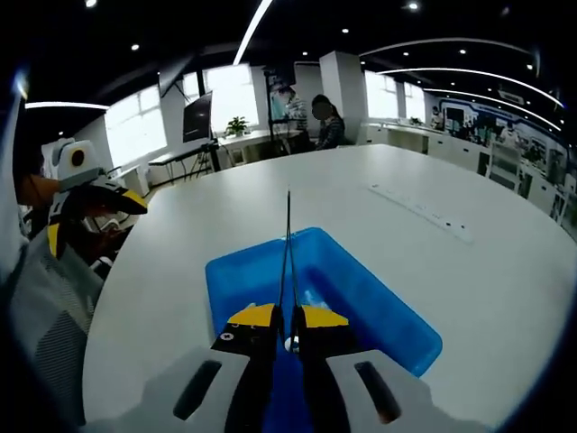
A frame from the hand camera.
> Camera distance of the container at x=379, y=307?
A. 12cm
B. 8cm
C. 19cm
A
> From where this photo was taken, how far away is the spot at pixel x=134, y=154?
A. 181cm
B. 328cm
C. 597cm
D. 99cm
B
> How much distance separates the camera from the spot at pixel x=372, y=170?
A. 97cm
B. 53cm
B
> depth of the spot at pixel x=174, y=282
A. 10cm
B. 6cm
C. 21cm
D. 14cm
C
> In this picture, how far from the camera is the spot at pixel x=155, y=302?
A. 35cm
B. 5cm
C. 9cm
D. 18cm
D
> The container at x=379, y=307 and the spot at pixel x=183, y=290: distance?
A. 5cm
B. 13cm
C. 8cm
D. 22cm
D
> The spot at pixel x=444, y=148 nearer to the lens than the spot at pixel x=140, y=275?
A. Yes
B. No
B
